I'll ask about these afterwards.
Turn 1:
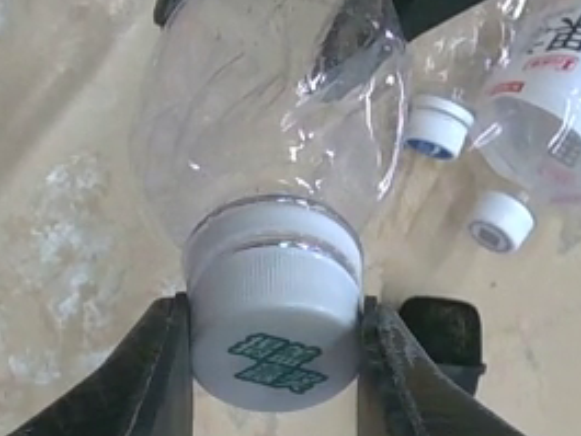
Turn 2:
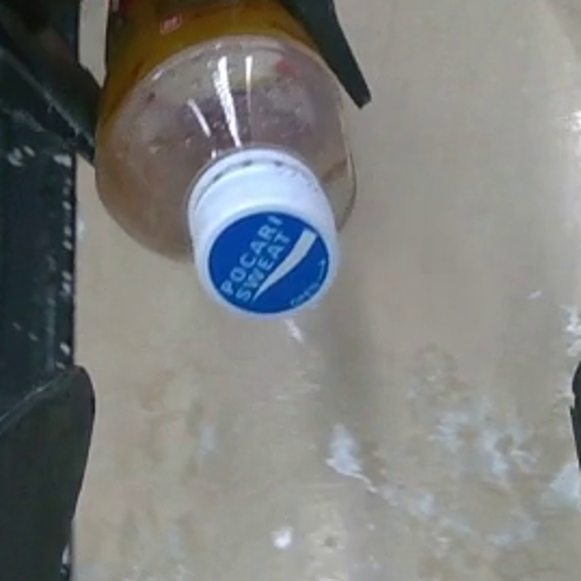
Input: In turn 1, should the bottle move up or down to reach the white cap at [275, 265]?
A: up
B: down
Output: B
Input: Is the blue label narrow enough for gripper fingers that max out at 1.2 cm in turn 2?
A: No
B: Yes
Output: A
